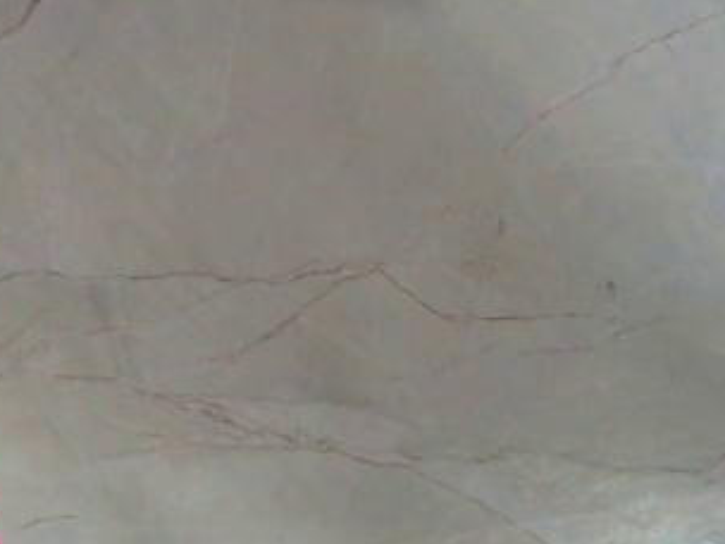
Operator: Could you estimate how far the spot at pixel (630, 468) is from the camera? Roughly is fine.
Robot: 6 in
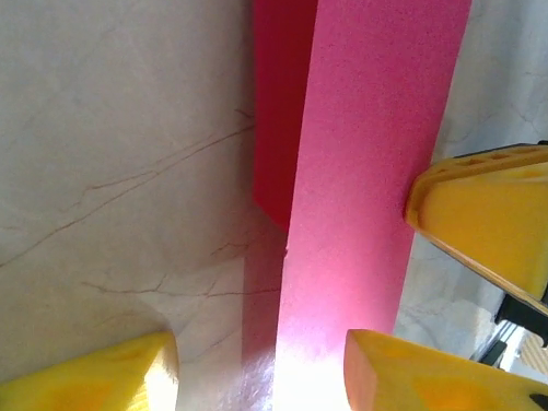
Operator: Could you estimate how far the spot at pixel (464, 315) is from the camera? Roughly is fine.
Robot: 12 in
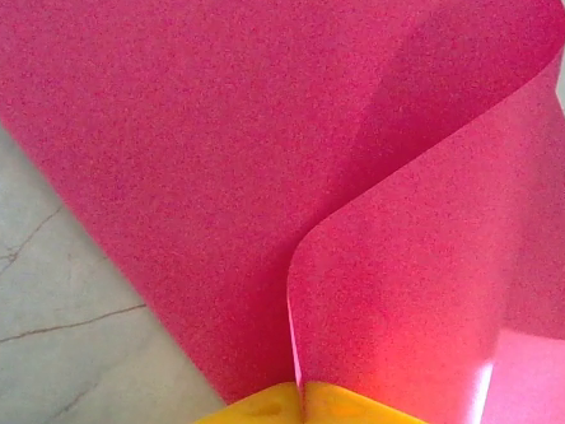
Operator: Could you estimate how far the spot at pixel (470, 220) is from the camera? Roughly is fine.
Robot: 4 in
